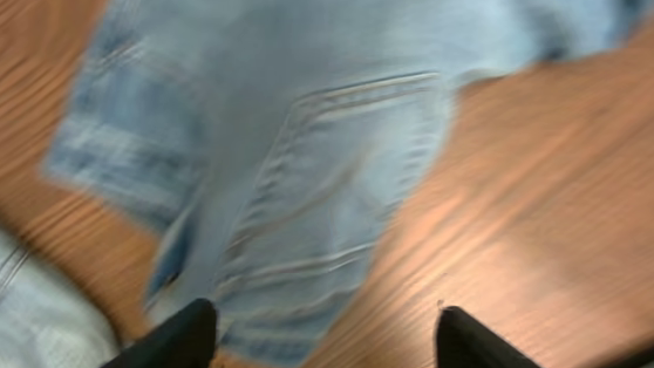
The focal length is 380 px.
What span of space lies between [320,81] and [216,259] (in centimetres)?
16.3

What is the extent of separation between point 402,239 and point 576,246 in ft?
0.47

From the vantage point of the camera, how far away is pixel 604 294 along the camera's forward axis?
0.31 m

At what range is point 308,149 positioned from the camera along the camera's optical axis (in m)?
0.29

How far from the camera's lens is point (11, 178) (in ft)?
0.97

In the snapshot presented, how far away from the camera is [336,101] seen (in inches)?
10.99

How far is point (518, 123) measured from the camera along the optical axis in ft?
0.94

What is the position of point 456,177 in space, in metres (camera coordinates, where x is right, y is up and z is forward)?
(0.101, 0.005, 0.295)

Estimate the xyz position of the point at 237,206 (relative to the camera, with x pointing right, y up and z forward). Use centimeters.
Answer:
(-7.0, -1.8, 30.0)

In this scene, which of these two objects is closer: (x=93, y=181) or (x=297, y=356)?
(x=93, y=181)

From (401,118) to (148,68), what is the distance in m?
0.19

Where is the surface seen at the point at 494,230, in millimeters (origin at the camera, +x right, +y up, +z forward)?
(134, -37, 304)

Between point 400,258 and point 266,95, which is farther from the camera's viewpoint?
point 400,258

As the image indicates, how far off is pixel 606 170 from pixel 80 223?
0.42 m

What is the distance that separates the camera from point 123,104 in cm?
28.5

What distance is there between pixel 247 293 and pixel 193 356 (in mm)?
243

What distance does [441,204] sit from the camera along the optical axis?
0.30m

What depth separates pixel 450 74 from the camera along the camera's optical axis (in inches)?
10.77

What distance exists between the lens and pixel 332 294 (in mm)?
316

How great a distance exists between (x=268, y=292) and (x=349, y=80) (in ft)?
0.59

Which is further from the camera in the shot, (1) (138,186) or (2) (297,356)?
(2) (297,356)
